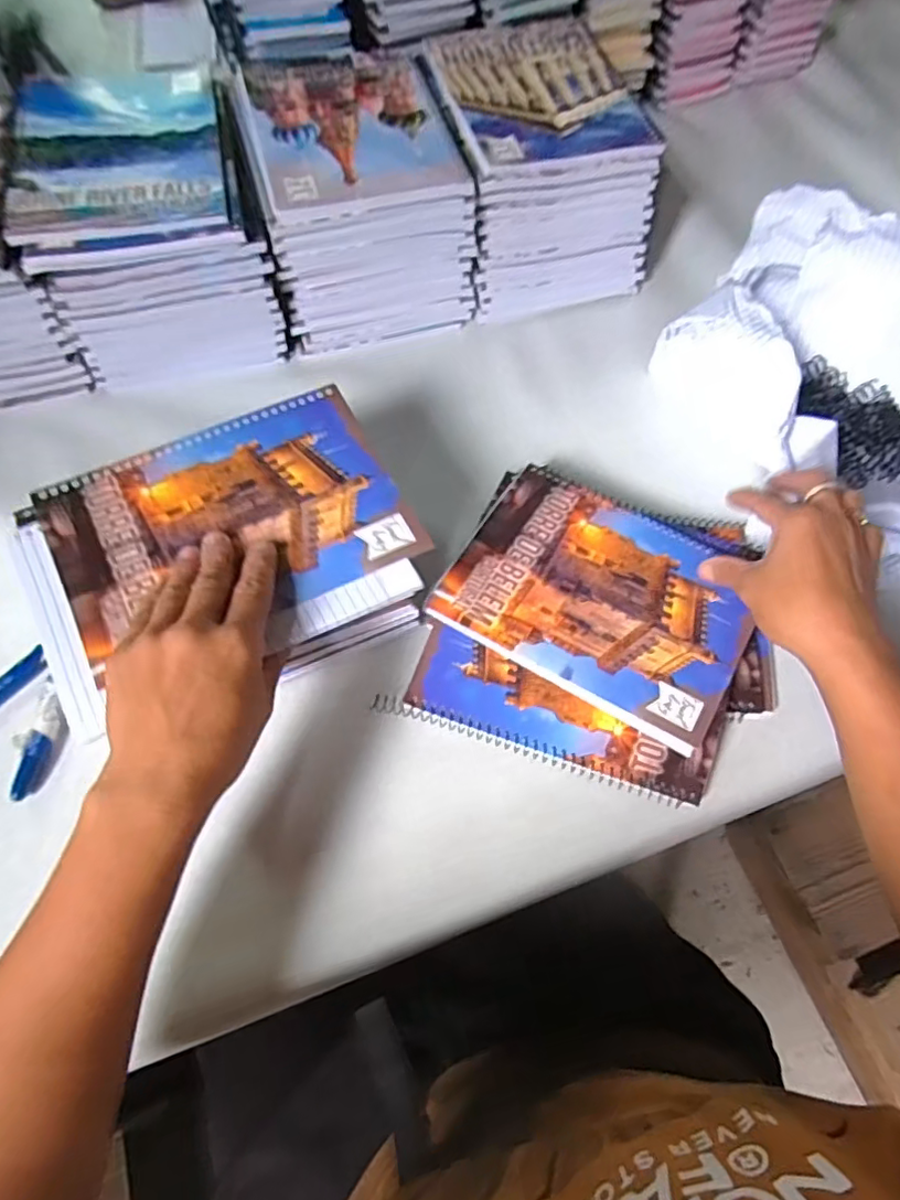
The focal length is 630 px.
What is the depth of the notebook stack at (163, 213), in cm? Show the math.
Endpoints: (140, 73), (140, 390)
Physical size ≈ 25.7 cm
Size in the image = 390 - 73 = 317 px
Depth = focal length * physical size / size in the image = 630 * 25.7 / 317 = 51.1 cm
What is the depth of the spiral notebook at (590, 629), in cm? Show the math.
Endpoints: (480, 521), (740, 663)
Physical size ≈ 20.2 cm
Size in the image = sqrt((740 - 480)^2 + (663 - 521)^2) = 296 px
Depth = focal length * physical size / size in the image = 630 * 20.2 / 296 = 43.0 cm
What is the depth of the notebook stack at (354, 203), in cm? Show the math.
Endpoints: (330, 62), (404, 338)
Physical size ≈ 24.5 cm
Size in the image = sqrt((404 - 330)^2 + (338 - 62)^2) = 286 px
Depth = focal length * physical size / size in the image = 630 * 24.5 / 286 = 54.0 cm
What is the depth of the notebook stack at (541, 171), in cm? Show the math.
Endpoints: (525, 25), (586, 304)
Physical size ≈ 25.4 cm
Size in the image = sqrt((586 - 525)^2 + (304 - 25)^2) = 286 px
Depth = focal length * physical size / size in the image = 630 * 25.4 / 286 = 56.0 cm
